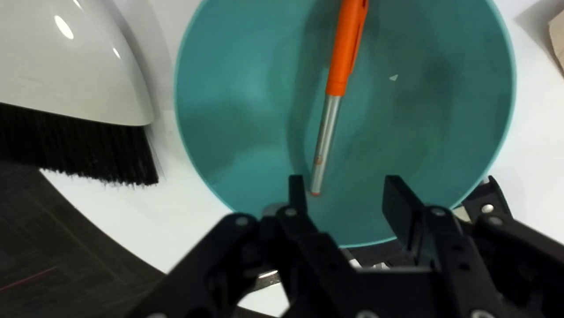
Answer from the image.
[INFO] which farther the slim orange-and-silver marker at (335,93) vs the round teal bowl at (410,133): round teal bowl
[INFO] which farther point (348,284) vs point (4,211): point (4,211)
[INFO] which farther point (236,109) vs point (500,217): point (236,109)
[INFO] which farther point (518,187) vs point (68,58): point (518,187)
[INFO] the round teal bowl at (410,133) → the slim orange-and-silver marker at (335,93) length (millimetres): 70
